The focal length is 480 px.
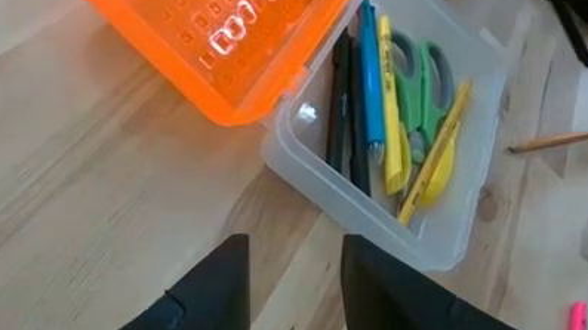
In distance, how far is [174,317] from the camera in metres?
0.066

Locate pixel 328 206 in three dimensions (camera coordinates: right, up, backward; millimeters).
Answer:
(19, -24, -283)

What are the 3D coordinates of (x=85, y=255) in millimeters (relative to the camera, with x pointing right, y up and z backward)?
(-94, -40, -207)

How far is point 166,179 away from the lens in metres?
0.244

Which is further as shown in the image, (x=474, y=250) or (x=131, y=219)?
(x=474, y=250)

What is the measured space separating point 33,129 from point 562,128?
0.475 meters

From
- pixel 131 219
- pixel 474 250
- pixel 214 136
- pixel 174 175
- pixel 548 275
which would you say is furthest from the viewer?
pixel 548 275

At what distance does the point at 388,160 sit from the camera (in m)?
0.320

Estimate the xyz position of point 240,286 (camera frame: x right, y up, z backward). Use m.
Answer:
(-0.009, -0.021, -0.083)

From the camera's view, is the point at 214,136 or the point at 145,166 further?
the point at 214,136

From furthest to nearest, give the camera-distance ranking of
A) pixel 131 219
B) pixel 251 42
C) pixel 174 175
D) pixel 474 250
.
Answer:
1. pixel 474 250
2. pixel 251 42
3. pixel 174 175
4. pixel 131 219

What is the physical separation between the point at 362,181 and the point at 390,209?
0.031 meters

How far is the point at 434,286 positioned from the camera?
80mm

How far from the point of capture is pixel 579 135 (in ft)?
1.628

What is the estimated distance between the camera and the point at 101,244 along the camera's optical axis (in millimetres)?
213

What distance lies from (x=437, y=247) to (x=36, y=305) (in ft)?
0.745

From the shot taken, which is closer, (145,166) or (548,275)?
(145,166)

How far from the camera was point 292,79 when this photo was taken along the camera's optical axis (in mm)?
289

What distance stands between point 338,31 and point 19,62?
0.678 ft

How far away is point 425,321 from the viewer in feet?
0.222

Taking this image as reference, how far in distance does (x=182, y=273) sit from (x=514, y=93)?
37.8 cm

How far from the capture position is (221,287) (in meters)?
0.076

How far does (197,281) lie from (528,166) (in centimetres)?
41.2
